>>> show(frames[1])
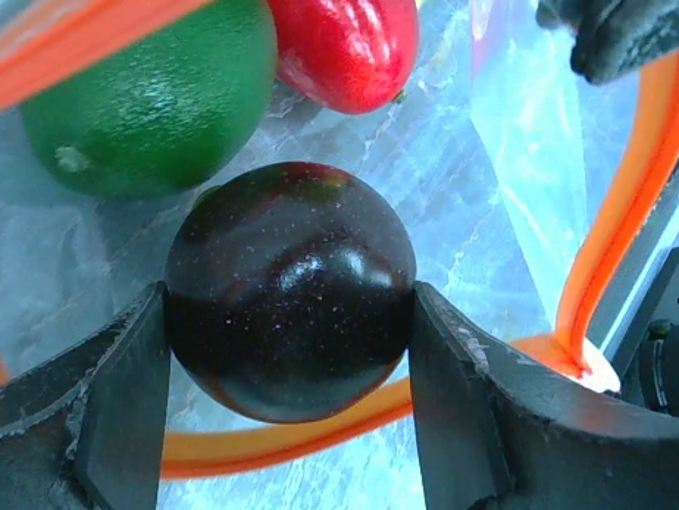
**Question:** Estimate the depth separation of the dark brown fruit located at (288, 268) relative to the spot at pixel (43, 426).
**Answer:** Relative to the camera, the dark brown fruit located at (288, 268) is deeper than the spot at pixel (43, 426) by 2.2 inches.

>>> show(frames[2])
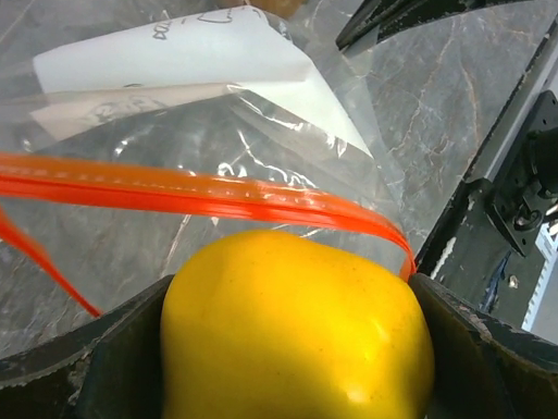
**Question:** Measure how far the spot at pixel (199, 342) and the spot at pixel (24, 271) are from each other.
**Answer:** The spot at pixel (24, 271) lies at a distance from the spot at pixel (199, 342) of about 4.8 inches.

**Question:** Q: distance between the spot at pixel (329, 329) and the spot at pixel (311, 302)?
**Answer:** Measured point to point, the spot at pixel (329, 329) and the spot at pixel (311, 302) are 0.3 inches apart.

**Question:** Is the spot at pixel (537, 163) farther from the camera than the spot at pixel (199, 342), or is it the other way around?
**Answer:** In terms of distance to the camera, between the spot at pixel (537, 163) and the spot at pixel (199, 342) the larger belongs to the spot at pixel (537, 163).

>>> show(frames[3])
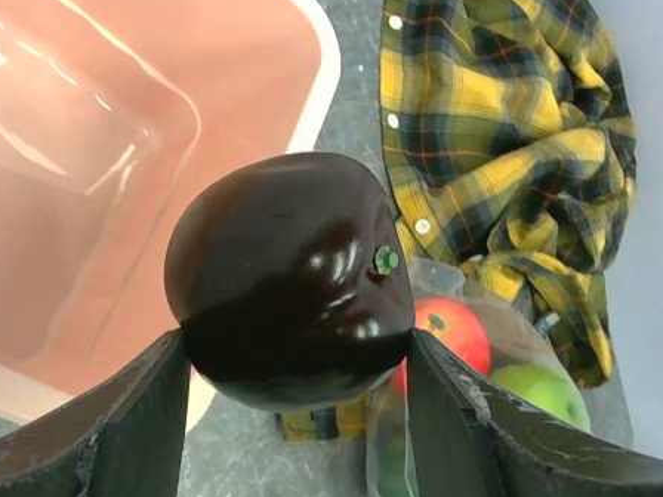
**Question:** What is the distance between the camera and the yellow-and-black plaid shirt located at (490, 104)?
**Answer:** Looking through the camera, the yellow-and-black plaid shirt located at (490, 104) is about 21.3 inches away.

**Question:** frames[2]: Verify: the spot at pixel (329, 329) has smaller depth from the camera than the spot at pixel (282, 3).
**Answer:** yes

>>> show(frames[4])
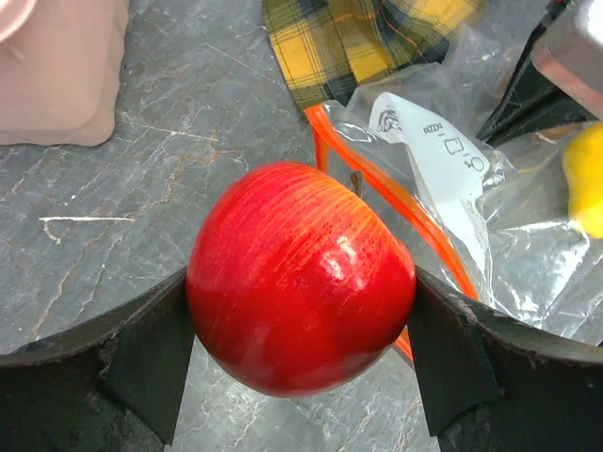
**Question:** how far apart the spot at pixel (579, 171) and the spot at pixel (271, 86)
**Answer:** The spot at pixel (579, 171) and the spot at pixel (271, 86) are 9.8 inches apart.

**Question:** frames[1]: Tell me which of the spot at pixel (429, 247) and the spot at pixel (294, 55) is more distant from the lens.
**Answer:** In terms of distance to the camera, between the spot at pixel (429, 247) and the spot at pixel (294, 55) the larger belongs to the spot at pixel (429, 247).

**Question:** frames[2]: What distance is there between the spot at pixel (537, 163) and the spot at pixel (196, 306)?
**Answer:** The vector from the spot at pixel (537, 163) to the spot at pixel (196, 306) has a length of 15.5 inches.

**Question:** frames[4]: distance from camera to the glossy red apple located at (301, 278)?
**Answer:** The z-distance from the camera to the glossy red apple located at (301, 278) is 4.1 inches.

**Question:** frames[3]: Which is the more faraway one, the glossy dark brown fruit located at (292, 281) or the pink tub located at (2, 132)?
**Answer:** Given the glossy dark brown fruit located at (292, 281) and the pink tub located at (2, 132), the farther one from the lens is the pink tub.

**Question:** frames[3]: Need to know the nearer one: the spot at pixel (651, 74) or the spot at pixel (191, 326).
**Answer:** The spot at pixel (651, 74) and the spot at pixel (191, 326) differ in depth, and the closer of them is the spot at pixel (191, 326).

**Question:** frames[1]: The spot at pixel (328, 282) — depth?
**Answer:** Looking through the camera, the spot at pixel (328, 282) is about 5.0 inches away.

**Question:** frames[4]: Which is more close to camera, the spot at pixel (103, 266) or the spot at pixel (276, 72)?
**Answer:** Measured from the camera, the closer of the spot at pixel (103, 266) and the spot at pixel (276, 72) is the spot at pixel (103, 266).

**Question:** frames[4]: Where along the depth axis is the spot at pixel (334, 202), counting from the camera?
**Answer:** From where the picture was taken, the spot at pixel (334, 202) is about 4.4 inches away.

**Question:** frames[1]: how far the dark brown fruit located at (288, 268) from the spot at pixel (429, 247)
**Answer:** distance from the dark brown fruit located at (288, 268) to the spot at pixel (429, 247) is roughly 5.8 inches

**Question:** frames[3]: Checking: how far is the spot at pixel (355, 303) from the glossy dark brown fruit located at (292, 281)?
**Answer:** The Euclidean distance from the spot at pixel (355, 303) to the glossy dark brown fruit located at (292, 281) measures 0.6 inches.

